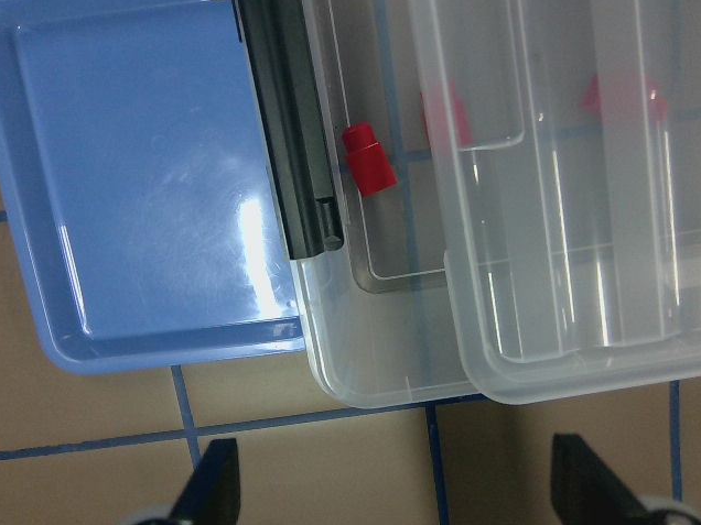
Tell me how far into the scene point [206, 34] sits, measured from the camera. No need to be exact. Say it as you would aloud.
forty-three centimetres
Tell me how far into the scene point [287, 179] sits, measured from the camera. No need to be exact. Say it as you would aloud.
twenty-eight centimetres
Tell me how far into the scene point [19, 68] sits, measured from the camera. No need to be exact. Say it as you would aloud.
forty-three centimetres
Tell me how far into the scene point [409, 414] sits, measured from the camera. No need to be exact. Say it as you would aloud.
fifty centimetres
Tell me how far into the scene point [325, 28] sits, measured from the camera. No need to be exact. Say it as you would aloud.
forty-three centimetres
